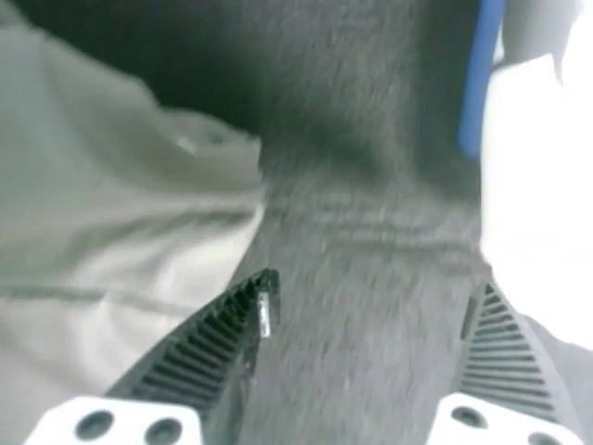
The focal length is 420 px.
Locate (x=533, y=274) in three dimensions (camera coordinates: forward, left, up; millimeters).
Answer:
(118, -68, -16)

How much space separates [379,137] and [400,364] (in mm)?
96

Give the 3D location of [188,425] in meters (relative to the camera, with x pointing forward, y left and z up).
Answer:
(0.067, 0.016, -0.033)

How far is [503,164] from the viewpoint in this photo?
0.402ft

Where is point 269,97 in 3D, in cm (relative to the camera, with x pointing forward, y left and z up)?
(15.4, 0.8, 4.4)

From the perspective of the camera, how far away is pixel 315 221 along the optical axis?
16.4 centimetres

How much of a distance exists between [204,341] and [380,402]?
0.12 meters

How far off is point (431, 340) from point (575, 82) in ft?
0.36

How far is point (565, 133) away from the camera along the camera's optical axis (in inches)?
4.33

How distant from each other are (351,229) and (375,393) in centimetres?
7.4

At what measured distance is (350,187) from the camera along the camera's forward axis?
0.530 feet

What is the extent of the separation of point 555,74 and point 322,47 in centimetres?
7.5

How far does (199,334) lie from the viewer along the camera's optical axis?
93 mm

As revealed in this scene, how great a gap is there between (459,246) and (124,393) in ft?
0.44

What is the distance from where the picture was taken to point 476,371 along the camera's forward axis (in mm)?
83

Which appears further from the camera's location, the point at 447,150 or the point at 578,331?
the point at 447,150

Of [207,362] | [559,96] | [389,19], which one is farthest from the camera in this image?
[389,19]

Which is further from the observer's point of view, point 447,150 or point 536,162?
point 447,150

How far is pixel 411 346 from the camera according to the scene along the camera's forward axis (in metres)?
0.18

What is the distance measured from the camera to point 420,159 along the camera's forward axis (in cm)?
16.0

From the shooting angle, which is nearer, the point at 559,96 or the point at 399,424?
the point at 559,96

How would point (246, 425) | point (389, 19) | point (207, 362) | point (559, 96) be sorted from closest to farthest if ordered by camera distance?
point (207, 362), point (559, 96), point (389, 19), point (246, 425)

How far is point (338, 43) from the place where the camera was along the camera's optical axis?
15.1cm
